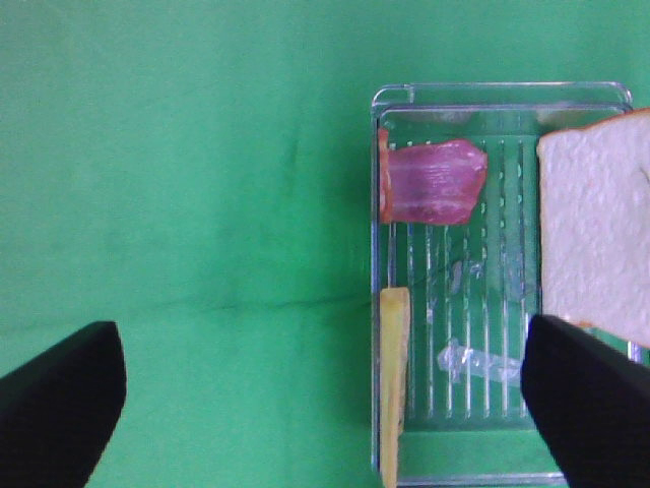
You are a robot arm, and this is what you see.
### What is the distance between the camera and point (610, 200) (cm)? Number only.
24.0

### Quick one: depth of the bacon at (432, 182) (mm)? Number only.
296

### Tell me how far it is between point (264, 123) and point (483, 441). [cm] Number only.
22.9

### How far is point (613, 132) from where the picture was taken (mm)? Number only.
238

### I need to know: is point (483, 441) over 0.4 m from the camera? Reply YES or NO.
NO

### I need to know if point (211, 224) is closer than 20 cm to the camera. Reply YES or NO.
NO

